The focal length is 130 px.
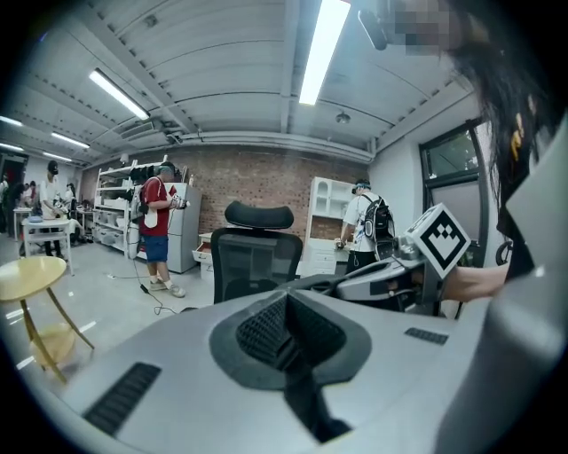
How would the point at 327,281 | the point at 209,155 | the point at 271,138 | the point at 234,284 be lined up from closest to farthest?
1. the point at 327,281
2. the point at 234,284
3. the point at 271,138
4. the point at 209,155

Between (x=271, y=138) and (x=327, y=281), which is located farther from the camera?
(x=271, y=138)

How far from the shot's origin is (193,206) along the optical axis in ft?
6.81

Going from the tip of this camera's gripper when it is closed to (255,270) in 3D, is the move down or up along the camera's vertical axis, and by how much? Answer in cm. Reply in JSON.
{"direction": "down", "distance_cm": 19.5}

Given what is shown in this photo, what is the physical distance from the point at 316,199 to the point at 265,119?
1.72 metres

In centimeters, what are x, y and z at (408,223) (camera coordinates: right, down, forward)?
(175.4, -2.9, 149.0)

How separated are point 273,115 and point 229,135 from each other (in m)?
0.84

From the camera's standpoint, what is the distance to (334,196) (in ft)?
7.29

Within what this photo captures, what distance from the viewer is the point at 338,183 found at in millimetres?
2190

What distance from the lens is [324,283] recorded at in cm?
19.2

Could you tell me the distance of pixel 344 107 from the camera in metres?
1.50

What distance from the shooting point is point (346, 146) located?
201.6 centimetres

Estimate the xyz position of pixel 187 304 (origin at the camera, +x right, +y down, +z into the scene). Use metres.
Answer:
(-1.120, 0.914, 1.216)

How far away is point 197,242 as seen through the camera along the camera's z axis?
2.37 metres

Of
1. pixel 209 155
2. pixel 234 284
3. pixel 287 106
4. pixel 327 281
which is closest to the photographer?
pixel 327 281

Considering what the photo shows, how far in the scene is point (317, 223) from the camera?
2454 mm

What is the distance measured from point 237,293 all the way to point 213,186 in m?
2.35

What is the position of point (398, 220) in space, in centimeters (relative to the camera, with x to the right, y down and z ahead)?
(175.0, -8.6, 170.1)

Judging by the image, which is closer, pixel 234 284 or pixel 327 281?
pixel 327 281

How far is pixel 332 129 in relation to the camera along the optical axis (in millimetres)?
2076

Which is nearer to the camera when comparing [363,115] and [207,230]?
[363,115]

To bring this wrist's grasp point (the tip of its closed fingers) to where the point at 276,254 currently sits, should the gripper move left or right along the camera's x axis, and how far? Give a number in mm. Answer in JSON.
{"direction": "left", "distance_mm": 55}

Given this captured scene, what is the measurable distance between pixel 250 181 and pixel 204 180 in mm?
962

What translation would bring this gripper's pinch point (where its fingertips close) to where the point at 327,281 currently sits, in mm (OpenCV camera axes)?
(57, 32, 81)

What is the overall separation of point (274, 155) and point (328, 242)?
1.91 metres

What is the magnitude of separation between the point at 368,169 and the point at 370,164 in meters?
0.12

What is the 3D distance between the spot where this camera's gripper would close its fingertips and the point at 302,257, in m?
2.42
